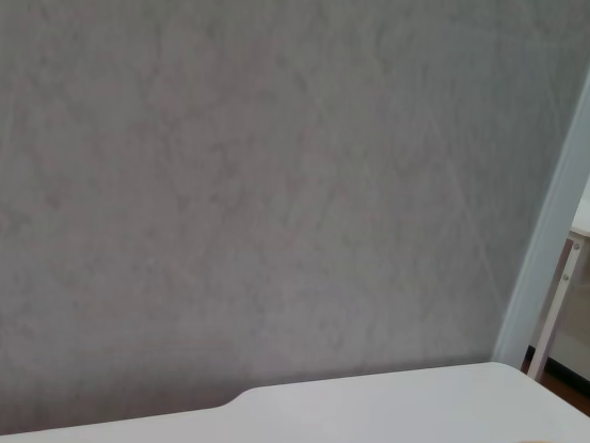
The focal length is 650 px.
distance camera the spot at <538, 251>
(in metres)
0.823 metres

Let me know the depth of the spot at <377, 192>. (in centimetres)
66.1 centimetres

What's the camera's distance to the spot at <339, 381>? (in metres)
0.709 metres

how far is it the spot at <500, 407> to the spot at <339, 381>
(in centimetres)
18.6 centimetres

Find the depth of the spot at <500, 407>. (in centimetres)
73.1 centimetres

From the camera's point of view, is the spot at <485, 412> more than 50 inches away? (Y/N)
N

